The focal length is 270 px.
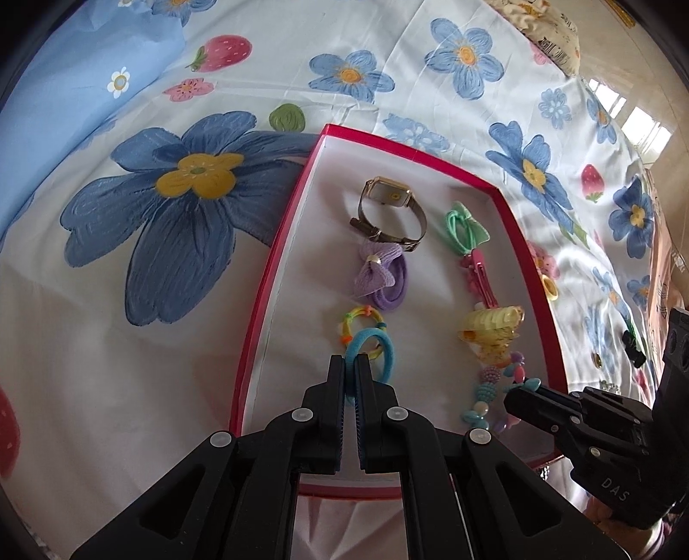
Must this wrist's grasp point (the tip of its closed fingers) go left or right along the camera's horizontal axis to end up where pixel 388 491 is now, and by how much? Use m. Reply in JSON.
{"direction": "right", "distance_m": 0.018}

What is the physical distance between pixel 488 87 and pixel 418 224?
43.0 centimetres

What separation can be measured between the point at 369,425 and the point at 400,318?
3.76 inches

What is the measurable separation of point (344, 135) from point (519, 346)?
255 mm

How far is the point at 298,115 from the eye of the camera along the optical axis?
0.289m

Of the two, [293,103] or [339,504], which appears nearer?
[339,504]

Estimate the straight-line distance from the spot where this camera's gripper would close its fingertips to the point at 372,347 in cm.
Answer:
2.1

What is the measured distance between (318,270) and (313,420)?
0.104 m

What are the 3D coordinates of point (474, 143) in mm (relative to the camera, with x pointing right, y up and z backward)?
(235, 284, -399)

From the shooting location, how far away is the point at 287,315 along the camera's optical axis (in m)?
0.144

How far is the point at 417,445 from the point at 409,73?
1.719 ft

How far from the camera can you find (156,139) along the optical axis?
0.203 m

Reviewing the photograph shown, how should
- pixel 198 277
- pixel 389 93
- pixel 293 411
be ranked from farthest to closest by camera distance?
pixel 389 93 > pixel 198 277 > pixel 293 411

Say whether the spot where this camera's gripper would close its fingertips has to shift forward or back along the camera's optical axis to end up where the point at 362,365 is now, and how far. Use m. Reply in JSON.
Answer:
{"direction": "back", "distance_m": 0.019}

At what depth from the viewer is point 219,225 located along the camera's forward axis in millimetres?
171

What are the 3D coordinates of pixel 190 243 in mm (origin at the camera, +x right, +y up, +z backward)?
(-112, 37, -162)

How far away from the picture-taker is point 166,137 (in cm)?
20.9

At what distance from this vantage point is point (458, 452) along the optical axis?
0.213 ft

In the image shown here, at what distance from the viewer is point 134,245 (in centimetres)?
15.0

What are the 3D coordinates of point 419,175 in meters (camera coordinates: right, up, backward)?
(0.075, 0.127, -0.257)

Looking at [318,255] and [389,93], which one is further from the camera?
[389,93]

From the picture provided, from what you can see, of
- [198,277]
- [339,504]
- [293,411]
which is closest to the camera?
[293,411]

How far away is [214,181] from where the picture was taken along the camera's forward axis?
189mm

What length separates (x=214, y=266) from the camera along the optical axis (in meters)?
0.154

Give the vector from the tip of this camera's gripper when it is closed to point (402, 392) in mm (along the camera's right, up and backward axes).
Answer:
(30, -20, -10)

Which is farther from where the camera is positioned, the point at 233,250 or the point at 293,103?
the point at 293,103
